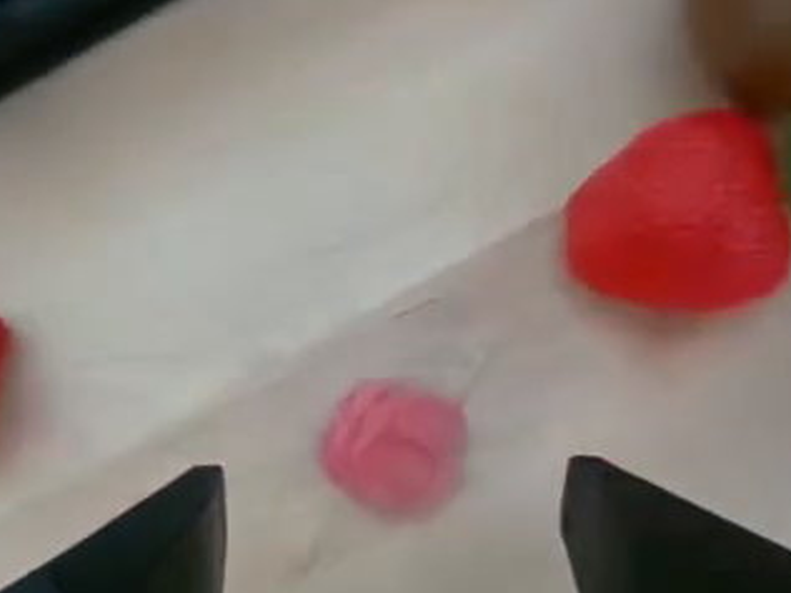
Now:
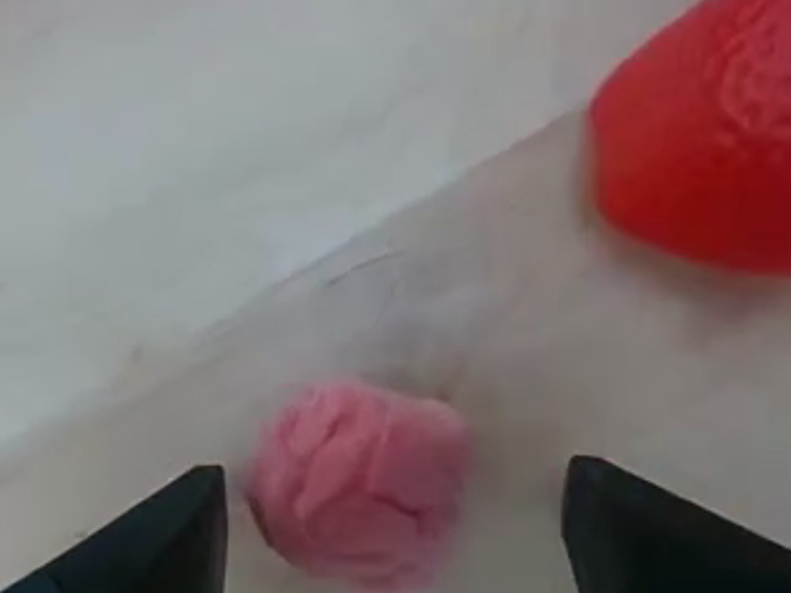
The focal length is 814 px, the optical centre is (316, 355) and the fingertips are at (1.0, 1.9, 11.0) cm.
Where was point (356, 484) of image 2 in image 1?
[390, 431]
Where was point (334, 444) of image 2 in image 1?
[377, 408]
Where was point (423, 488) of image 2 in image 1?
[434, 436]
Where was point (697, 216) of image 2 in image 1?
[627, 272]
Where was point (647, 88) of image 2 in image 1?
[597, 197]
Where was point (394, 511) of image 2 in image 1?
[414, 450]
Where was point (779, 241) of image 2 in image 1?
[673, 288]
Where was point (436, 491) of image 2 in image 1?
[444, 438]
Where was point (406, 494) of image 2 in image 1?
[423, 439]
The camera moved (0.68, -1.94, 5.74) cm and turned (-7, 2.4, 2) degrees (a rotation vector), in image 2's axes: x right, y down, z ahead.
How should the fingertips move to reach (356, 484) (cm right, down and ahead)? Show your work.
Match in image 1: (390, 431)
Lens distortion: small
Corrected for the turn = (390, 431) rotated by (7, -2.4, -2) degrees = (356, 329)
Disparity in y = 329 - 484 = -155 px
Pixels from centre = 329 - 355 = -26 px
Depth = (focal length * move down - pixels from centre * move ahead) / disparity = (814 * (-1.94) - (-26) * 5.74) / (-155) = (-1579.16 - (-149.24)) / (-155) = -1429.92 / (-155) = 9.2 cm
Right of the camera = (x - centre x) * depth / focal length = (356 - 316) * 9.2 / 814 = 0.5 cm
Down from the camera = (y - centre y) * depth / focal length = (484 - 355) * 9.2 / 814 = 1.5 cm
Offset = (right, down, depth) - fingertips = (0.5, 1.5, 9.2) - (1.0, 1.9, 11.0) = (-0.5, -0.4, -1.8) cm
Between the fingers? maybe
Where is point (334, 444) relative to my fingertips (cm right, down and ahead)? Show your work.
Match in image 1: (377, 408)
Lens distortion: small
Corrected for the turn = (377, 408) rotated by (7, -2.4, -2) degrees = (343, 307)
Disparity in y = 307 - 444 = -137 px
Pixels from centre = 307 - 355 = -48 px
Depth = (focal length * move down - pixels from centre * move ahead) / disparity = (814 * (-1.94) - (-48) * 5.74) / (-137) = (-1579.16 - (-275.52)) / (-137) = -1303.64 / (-137) = 9.5 cm
Right of the camera = (x - centre x) * depth / focal length = (334 - 316) * 9.5 / 814 = 0.2 cm
Down from the camera = (y - centre y) * depth / focal length = (444 - 355) * 9.5 / 814 = 1.0 cm
Offset = (right, down, depth) - fingertips = (0.2, 1.0, 9.5) - (1.0, 1.9, 11.0) = (-0.8, -0.9, -1.5) cm
Between the fingers? maybe
